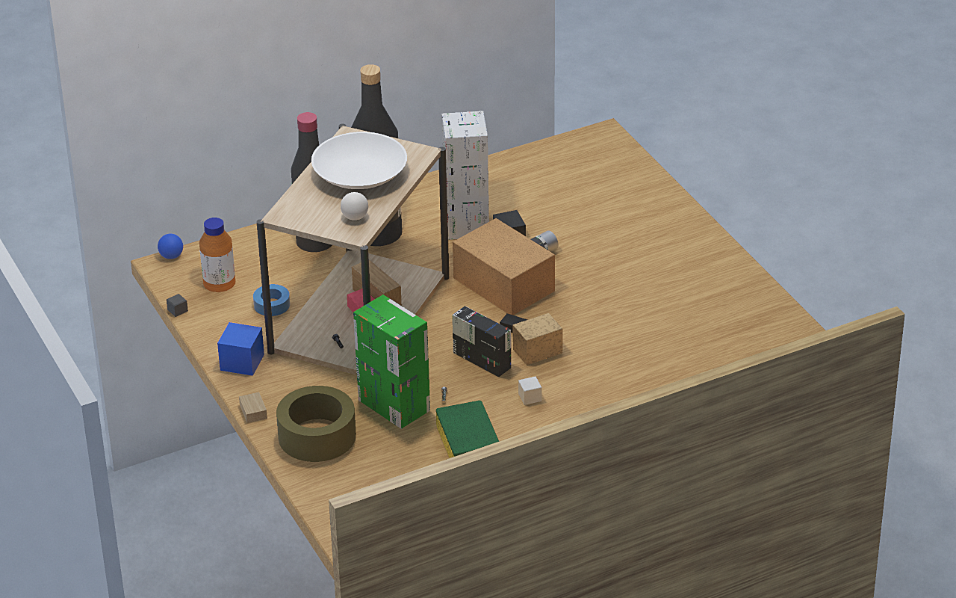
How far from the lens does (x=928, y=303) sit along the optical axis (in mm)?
4807

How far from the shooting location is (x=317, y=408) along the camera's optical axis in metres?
3.599

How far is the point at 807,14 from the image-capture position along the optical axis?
5656 mm

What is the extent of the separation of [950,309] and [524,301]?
129.0 cm

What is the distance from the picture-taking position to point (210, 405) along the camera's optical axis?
4474 millimetres

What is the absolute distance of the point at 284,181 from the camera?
14.025ft

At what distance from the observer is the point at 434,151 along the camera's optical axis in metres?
3.725

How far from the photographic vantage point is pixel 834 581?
3.822 metres

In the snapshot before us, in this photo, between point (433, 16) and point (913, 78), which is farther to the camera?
point (913, 78)

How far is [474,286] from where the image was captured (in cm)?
383.7

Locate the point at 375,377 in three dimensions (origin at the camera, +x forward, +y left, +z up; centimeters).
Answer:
(357.9, 14.6, -11.1)

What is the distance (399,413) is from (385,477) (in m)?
0.109

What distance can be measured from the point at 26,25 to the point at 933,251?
211.1 centimetres

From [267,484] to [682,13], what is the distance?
178.2cm

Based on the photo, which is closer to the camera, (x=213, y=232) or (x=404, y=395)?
(x=404, y=395)

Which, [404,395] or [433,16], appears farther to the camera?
[433,16]

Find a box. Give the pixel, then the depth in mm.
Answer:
(392, 361), 3526 mm

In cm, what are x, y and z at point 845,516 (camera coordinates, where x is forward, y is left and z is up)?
(374.5, -54.6, -32.3)
